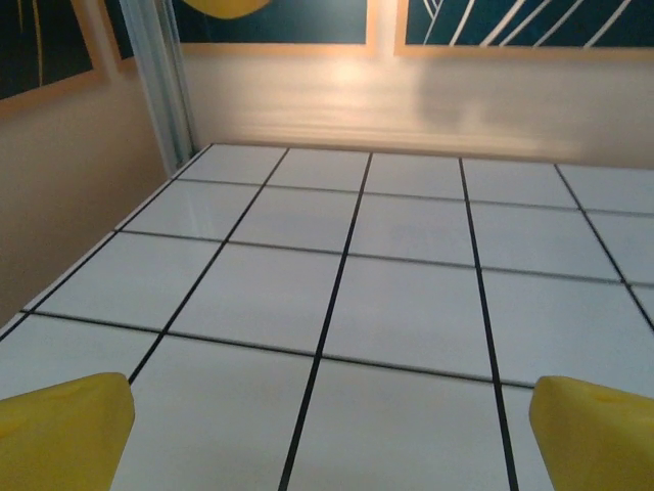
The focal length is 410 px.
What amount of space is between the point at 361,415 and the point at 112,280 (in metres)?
0.206

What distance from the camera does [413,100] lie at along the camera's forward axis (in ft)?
1.485

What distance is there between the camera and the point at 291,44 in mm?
445

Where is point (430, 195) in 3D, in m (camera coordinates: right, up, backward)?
(0.101, 0.050, -0.387)

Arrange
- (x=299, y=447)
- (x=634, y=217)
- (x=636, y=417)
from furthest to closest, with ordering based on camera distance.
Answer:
1. (x=634, y=217)
2. (x=299, y=447)
3. (x=636, y=417)

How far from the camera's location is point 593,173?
418mm

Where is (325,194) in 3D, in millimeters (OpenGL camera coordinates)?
(0, 51, -393)

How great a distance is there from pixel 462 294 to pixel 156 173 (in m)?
0.378

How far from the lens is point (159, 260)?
1.031 feet

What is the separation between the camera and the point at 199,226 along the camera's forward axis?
1.155 ft

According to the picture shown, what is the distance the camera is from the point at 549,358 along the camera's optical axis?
0.753ft

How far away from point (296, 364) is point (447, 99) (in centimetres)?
34.9

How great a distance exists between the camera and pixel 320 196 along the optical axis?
1.279 feet

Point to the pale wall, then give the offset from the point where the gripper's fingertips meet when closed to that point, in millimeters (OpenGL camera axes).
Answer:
(409,102), offset (94, 198, -361)

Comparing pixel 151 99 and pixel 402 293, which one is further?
pixel 151 99

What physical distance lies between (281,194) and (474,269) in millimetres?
194

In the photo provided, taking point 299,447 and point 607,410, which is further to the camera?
point 299,447

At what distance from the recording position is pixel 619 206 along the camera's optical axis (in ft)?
1.194
